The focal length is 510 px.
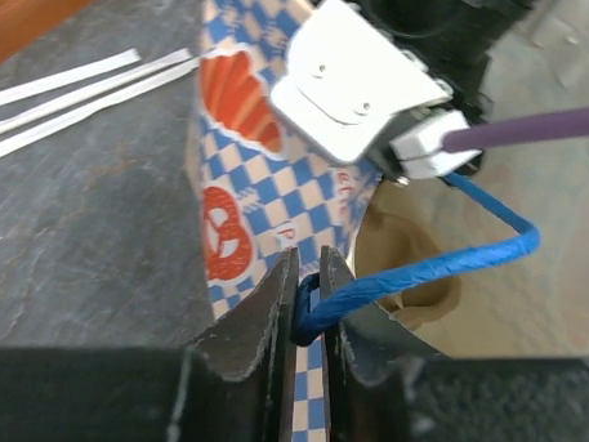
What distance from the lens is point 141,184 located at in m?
0.435

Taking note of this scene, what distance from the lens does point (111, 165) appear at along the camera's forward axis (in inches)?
17.16

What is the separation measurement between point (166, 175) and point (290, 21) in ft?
0.906

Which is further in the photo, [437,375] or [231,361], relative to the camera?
[231,361]

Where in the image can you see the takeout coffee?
[404, 263]

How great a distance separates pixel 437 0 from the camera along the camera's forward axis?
0.697ft

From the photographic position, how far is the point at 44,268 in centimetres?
39.7

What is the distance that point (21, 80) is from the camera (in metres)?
0.447

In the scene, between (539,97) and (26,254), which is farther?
(26,254)

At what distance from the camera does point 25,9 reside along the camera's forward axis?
431 millimetres

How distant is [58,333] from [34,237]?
3.10 inches

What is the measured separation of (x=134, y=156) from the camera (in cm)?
44.3

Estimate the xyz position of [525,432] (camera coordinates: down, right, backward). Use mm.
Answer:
(13, 14, -31)

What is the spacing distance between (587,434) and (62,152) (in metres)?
0.460

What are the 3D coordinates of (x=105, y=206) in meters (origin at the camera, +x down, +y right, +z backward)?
(-0.012, -0.156, -0.422)

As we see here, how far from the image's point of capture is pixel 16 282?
0.390 m

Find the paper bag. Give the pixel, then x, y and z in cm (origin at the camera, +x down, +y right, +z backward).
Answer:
(232,133), at (-4.4, -3.1, -25.5)

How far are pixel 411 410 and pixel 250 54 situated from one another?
20.7cm

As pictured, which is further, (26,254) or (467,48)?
(26,254)
